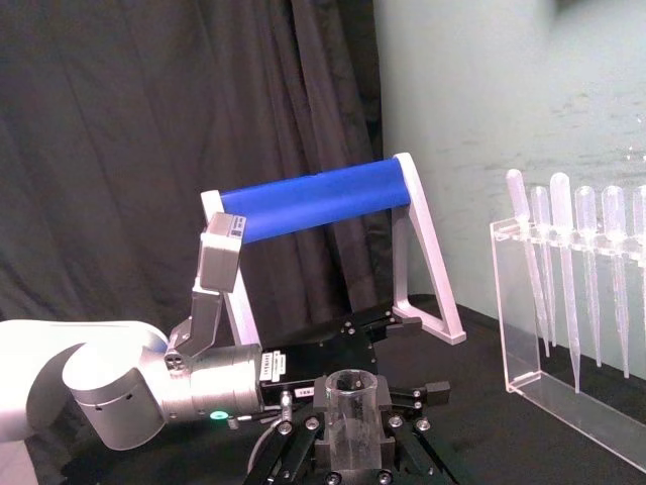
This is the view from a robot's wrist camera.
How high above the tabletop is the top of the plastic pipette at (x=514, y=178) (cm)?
Its top is 23.4 cm up.
